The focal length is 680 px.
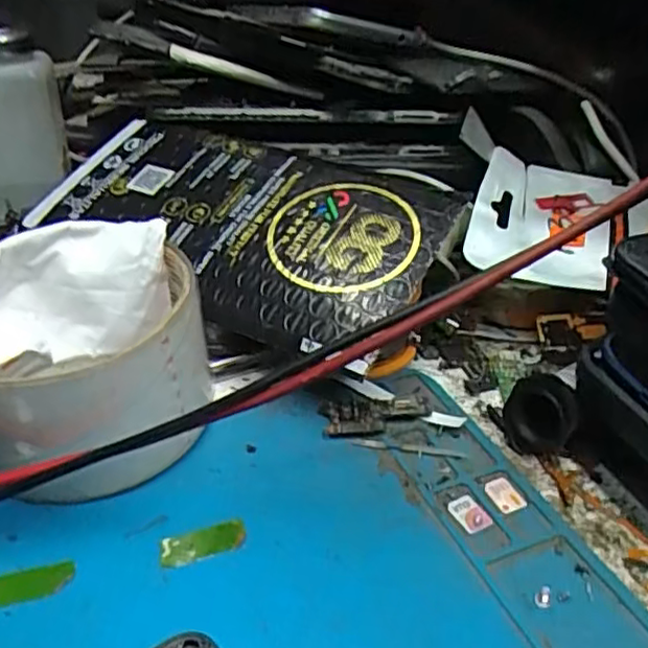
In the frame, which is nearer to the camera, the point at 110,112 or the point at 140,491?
the point at 140,491

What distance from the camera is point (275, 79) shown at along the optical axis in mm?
341

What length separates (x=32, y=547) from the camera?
0.623 feet

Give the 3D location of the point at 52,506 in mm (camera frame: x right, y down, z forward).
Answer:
(-81, 54, 202)

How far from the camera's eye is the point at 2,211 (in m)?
0.360

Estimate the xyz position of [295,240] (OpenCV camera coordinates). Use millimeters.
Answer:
(-11, -31, 253)

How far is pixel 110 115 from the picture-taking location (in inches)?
15.54

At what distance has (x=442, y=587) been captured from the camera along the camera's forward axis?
0.597 ft

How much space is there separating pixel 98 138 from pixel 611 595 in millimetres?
367

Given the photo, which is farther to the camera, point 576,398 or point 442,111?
point 442,111

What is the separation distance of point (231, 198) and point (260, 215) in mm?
17

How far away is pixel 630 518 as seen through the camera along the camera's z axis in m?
0.204

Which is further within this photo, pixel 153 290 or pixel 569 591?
pixel 153 290

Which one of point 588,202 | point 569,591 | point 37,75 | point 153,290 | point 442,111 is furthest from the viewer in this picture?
point 37,75

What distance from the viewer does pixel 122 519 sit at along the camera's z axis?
19.8cm

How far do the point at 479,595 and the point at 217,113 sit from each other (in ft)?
0.794

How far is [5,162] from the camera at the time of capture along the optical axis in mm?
372

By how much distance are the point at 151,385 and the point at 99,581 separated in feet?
0.177

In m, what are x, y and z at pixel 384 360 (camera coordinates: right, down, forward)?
(0.023, 0.014, 0.262)

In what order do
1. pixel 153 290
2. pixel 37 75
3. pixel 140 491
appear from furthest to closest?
1. pixel 37 75
2. pixel 153 290
3. pixel 140 491

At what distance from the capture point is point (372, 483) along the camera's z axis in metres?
0.215

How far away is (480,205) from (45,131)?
0.240 metres

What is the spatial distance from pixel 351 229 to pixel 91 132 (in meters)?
0.239
